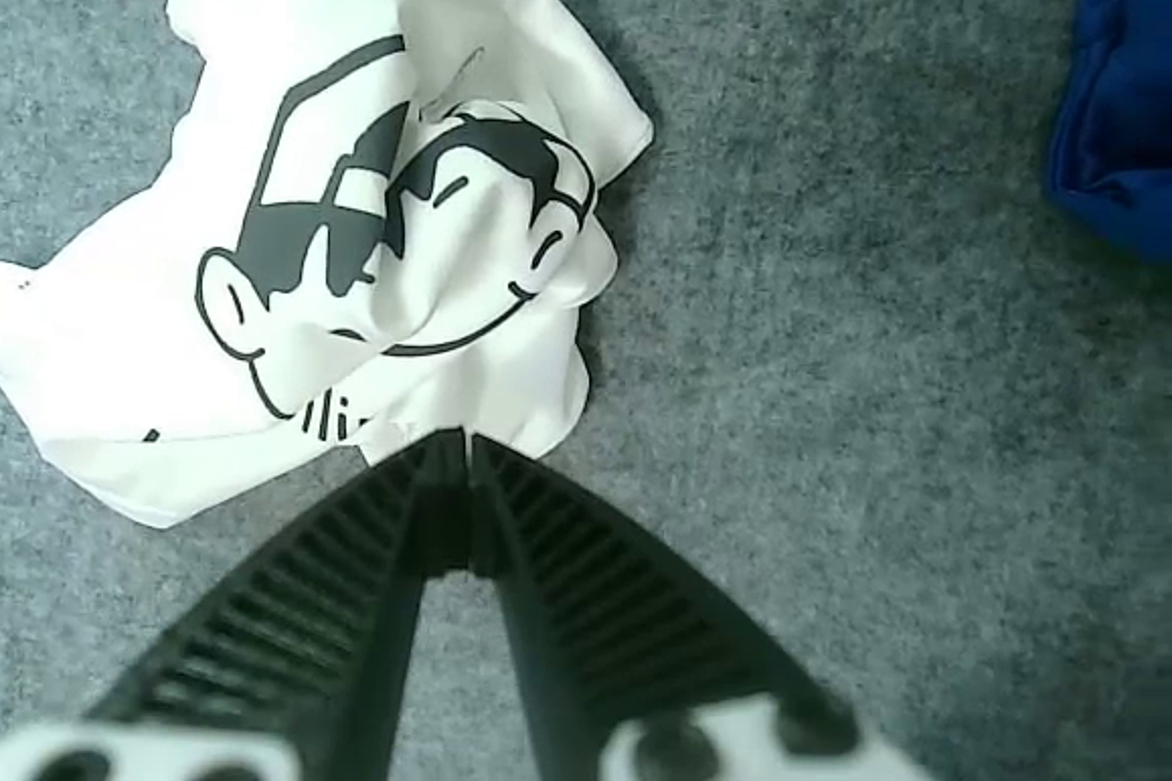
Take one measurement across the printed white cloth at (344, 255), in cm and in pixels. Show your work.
True span ≈ 12.9 cm
Endpoints: (172, 138), (577, 414)
Span in the image = √((577 - 172)² + (414 - 138)²) = 490 px
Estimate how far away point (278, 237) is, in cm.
19.8
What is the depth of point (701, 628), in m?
0.088
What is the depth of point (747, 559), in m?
0.263
